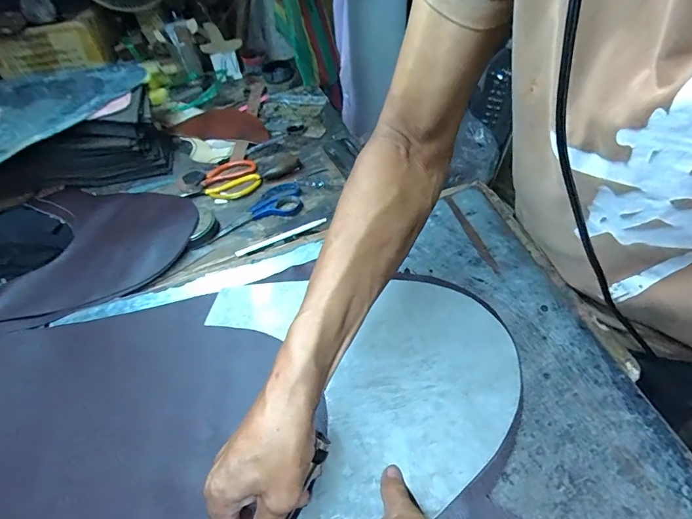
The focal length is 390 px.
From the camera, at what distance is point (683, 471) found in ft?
1.044

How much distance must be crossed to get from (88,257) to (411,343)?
0.487 metres

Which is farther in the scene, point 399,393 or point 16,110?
point 16,110

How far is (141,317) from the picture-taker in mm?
495

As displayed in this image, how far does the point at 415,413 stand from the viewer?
0.377 metres

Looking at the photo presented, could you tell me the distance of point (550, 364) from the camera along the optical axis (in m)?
0.390

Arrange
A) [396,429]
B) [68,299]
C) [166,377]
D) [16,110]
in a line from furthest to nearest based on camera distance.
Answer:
[16,110] > [68,299] > [166,377] > [396,429]

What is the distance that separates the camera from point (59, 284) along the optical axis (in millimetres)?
535

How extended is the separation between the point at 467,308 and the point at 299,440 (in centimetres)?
24.8

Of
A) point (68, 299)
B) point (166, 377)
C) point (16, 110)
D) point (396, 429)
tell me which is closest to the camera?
point (396, 429)

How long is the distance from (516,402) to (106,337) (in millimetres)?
478

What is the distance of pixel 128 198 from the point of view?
0.684 meters

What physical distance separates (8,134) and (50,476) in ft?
1.818

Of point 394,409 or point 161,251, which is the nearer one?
point 394,409

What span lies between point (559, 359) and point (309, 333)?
27.0 cm

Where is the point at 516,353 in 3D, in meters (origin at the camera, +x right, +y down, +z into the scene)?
(0.176, 0.097, 0.399)

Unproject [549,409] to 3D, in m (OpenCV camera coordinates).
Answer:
(0.193, 0.142, 0.365)

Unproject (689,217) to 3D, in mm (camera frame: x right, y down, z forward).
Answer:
(188, -23, 211)

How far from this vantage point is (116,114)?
68.4 cm

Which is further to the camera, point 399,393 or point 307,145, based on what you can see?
point 307,145

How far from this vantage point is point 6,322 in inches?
19.18

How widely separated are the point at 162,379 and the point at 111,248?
25.2 cm

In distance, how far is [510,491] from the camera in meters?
0.329
